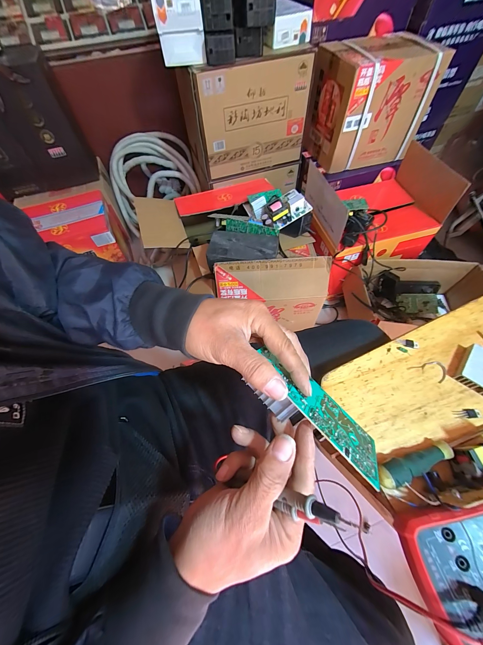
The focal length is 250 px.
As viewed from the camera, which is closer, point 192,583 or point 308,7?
point 192,583

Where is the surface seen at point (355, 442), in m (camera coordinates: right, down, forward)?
(0.105, 0.111, 0.232)

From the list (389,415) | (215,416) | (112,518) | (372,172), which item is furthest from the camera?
(372,172)

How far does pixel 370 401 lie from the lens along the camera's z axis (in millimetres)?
307

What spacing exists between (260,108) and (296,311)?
671mm

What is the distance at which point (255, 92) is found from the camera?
77.7 centimetres

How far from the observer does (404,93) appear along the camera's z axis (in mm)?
758

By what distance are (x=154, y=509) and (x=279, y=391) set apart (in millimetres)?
196

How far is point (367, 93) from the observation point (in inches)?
28.93

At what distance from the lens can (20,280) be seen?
0.22 metres

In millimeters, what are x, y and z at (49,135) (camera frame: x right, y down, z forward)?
(-659, -642, 864)

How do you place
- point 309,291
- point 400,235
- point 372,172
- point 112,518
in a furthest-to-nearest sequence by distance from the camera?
point 372,172
point 400,235
point 309,291
point 112,518

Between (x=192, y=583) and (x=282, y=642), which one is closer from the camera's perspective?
(x=192, y=583)

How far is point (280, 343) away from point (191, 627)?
0.22m

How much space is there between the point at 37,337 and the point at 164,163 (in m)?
1.16

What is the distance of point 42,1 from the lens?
817 mm

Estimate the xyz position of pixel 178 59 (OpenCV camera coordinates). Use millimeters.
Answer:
(-173, -720, 690)

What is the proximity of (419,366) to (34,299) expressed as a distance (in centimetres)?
43.9

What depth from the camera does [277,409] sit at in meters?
0.24

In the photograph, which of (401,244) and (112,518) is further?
(401,244)

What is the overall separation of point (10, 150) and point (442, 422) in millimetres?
1361

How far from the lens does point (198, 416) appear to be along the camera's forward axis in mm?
377

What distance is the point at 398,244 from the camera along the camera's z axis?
856 mm
